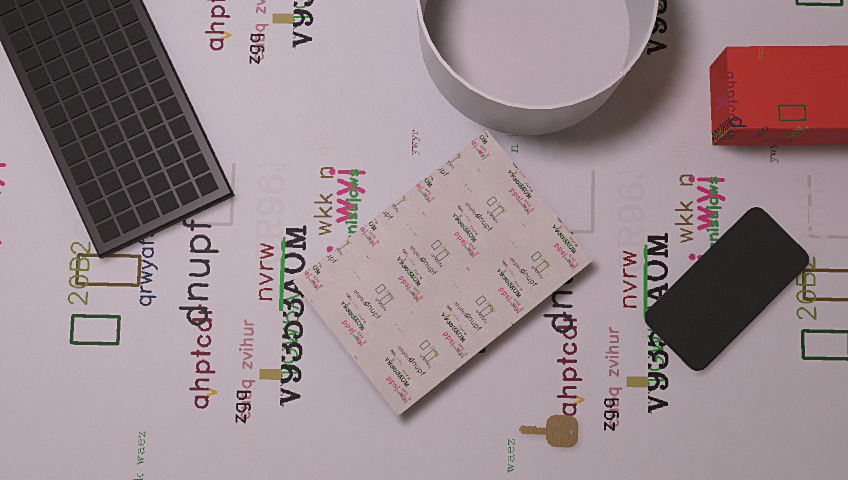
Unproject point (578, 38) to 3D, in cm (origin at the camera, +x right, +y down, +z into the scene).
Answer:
(14.0, -18.2, 117.1)

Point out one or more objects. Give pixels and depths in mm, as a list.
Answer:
- book (442, 272): 1124 mm
- key (556, 430): 1126 mm

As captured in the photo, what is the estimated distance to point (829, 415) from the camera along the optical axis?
113.2 cm

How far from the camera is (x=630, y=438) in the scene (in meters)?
1.128

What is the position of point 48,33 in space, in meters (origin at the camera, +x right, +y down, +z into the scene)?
(-0.336, -0.185, 1.156)

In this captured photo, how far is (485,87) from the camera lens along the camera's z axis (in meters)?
1.164

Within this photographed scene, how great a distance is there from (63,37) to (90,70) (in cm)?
3.9

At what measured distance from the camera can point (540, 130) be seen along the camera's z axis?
1.142 m

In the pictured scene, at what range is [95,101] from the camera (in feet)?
3.768

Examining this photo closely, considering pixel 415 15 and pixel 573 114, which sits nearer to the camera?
pixel 573 114

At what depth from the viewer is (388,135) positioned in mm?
1163

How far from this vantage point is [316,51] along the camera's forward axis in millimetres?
1172

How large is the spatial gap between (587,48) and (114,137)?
430mm

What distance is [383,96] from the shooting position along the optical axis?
116.7 cm

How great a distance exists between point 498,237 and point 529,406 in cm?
15.0

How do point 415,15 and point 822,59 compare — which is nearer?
point 822,59

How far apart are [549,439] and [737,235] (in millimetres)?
245
